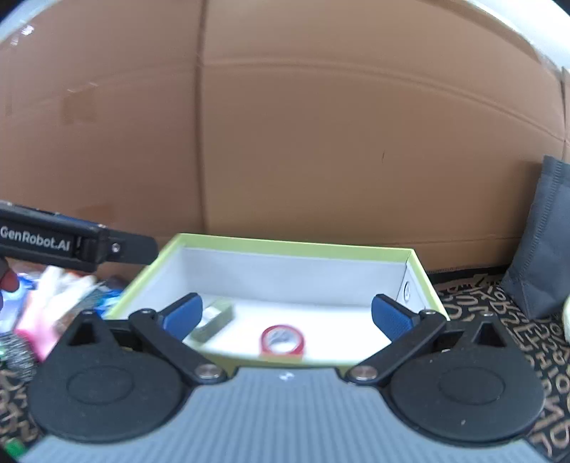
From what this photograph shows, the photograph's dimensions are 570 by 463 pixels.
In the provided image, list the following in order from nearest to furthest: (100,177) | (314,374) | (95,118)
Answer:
(314,374), (95,118), (100,177)

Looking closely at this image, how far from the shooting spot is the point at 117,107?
9.91 inches

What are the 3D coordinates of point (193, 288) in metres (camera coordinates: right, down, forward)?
(-0.121, 0.077, 0.329)

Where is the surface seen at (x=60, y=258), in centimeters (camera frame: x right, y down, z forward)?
(-9.7, 1.2, 8.2)

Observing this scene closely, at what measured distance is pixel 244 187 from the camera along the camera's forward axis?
0.300 metres

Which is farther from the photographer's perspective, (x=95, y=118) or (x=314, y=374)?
(x=95, y=118)

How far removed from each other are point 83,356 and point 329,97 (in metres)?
0.300

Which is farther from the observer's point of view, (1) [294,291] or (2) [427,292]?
(1) [294,291]

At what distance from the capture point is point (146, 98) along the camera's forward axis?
25.5 centimetres

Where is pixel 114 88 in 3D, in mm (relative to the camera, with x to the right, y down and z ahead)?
(-211, -175, 241)

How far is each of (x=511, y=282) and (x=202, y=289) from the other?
1.596 feet

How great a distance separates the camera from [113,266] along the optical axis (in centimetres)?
32.9

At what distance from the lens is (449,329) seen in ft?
0.235

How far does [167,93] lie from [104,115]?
91mm

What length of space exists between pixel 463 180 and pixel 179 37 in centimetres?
41.5

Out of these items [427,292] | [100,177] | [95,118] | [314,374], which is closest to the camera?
[314,374]

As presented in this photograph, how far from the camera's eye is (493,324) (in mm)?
65

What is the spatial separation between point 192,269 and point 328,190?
0.635 ft

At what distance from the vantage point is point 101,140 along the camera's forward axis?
26.4 centimetres

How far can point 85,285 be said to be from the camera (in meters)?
0.296

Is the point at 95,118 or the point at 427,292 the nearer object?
the point at 427,292

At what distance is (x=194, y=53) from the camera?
0.790ft

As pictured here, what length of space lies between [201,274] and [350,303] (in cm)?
19.1
